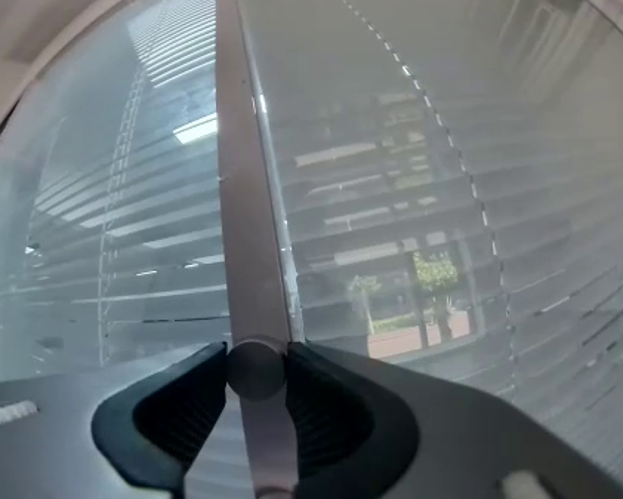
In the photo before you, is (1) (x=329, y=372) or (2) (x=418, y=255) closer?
(1) (x=329, y=372)

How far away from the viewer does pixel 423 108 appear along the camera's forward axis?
0.177m

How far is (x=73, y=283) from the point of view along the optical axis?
172 millimetres

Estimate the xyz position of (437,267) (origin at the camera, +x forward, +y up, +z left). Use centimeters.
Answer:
(15.4, -1.3, -8.9)

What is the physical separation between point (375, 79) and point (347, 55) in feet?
0.155

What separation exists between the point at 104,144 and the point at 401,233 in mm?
372

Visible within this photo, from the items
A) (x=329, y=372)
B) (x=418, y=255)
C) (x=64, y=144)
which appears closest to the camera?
(x=329, y=372)

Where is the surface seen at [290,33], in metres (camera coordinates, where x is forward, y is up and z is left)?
(0.207, 0.265, 0.011)

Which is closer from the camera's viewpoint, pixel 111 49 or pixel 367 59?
pixel 367 59

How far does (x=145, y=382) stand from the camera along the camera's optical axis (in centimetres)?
5.8

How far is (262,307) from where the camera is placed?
114 mm

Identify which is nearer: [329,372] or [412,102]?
[329,372]

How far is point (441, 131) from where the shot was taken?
6.75 inches

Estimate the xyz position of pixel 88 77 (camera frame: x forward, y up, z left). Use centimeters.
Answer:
(26.2, 40.2, 49.1)

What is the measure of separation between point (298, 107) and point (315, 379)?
0.209 metres

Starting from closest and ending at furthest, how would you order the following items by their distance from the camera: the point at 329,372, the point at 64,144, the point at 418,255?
1. the point at 329,372
2. the point at 418,255
3. the point at 64,144

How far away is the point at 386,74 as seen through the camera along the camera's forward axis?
0.186m

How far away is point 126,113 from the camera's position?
212mm

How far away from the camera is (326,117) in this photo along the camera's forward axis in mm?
181

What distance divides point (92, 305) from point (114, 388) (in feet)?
0.322

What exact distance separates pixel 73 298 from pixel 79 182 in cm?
16.6

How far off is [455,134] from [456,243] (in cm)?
9.4

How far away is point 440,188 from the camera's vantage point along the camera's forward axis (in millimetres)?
163
